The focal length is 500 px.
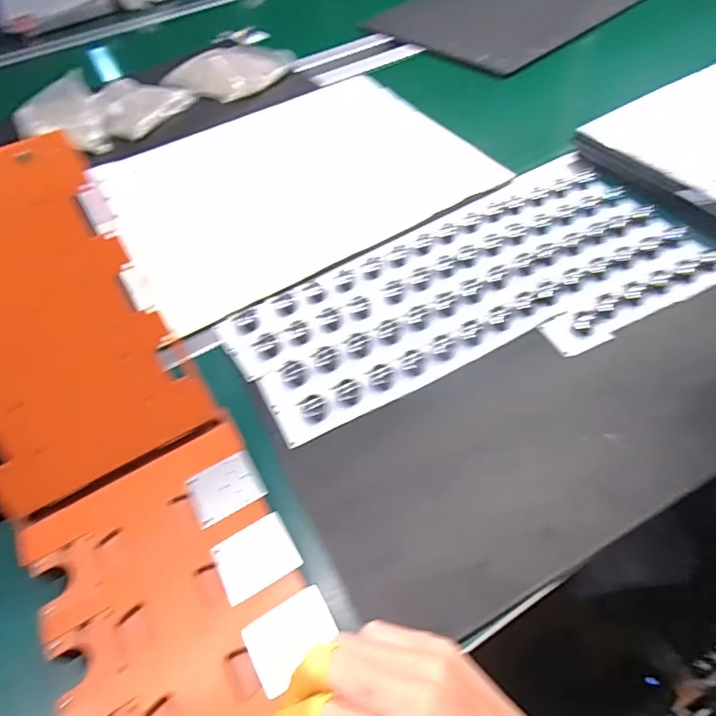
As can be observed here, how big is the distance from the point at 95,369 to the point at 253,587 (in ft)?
0.67

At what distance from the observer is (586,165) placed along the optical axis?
0.64 metres

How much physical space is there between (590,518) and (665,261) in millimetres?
298

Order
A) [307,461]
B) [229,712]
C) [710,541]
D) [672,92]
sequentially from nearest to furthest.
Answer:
1. [229,712]
2. [307,461]
3. [672,92]
4. [710,541]

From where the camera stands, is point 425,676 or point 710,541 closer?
point 425,676

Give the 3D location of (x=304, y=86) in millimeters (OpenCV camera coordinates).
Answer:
(-89, -453, 837)

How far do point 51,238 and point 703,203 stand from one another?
62.8 centimetres

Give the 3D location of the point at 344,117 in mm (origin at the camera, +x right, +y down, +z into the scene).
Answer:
(-21, -365, 760)

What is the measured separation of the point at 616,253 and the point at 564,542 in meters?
0.32

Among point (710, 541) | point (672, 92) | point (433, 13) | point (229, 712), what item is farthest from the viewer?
point (433, 13)

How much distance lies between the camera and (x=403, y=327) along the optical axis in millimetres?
494

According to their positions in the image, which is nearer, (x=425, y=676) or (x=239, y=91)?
(x=425, y=676)

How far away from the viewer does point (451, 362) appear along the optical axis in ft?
1.55

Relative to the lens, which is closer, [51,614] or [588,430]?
[51,614]

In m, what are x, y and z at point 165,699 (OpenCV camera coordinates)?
(-0.117, 0.206, 0.303)

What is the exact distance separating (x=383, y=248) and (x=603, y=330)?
0.808 feet

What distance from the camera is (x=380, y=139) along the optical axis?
2.385 ft

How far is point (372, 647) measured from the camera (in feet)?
0.76

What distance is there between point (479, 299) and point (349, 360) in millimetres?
152

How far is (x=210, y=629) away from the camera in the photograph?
1.069 ft

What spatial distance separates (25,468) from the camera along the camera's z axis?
1.204ft

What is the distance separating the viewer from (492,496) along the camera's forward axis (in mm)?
401

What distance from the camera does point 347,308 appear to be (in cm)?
51.1
